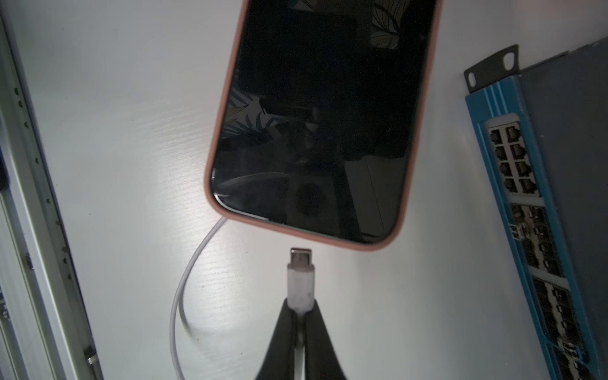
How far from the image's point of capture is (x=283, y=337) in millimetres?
71

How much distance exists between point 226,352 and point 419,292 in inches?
7.39

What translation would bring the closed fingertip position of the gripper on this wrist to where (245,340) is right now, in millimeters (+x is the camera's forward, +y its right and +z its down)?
(102, -50, 81)

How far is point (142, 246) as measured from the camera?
19.0cm

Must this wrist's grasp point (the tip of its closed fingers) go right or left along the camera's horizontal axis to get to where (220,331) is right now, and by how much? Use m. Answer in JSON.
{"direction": "left", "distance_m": 0.072}

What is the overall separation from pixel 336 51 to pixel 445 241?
198 mm

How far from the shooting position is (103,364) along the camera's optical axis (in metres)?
0.192

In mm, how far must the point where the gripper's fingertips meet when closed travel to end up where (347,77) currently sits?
92

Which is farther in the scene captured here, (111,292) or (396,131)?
(111,292)

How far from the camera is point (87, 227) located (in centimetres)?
18.7

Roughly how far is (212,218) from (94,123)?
0.126 meters

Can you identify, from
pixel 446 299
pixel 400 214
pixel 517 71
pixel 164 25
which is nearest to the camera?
pixel 400 214

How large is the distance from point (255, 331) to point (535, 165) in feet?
0.865

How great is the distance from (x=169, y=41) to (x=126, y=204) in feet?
0.452

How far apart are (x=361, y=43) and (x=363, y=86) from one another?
16 millimetres

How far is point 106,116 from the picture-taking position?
184mm

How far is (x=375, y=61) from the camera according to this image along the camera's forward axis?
7.9 cm

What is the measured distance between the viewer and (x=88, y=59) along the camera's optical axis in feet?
0.594

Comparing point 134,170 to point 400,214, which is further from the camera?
point 134,170

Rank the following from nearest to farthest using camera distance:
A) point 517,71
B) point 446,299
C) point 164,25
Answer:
point 517,71, point 164,25, point 446,299

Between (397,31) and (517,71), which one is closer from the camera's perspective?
(397,31)

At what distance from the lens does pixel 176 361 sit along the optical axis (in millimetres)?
195

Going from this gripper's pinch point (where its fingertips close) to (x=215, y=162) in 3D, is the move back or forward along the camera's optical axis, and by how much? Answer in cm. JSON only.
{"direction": "back", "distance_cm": 1.7}

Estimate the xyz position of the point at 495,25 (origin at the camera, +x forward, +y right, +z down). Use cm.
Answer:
(19.5, 18.0, -13.8)

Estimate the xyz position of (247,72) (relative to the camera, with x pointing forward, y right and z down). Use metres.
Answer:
(0.082, -0.020, -0.041)

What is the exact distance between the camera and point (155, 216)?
18.9cm

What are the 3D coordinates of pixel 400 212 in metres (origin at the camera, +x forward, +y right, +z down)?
(0.071, 0.034, 0.008)
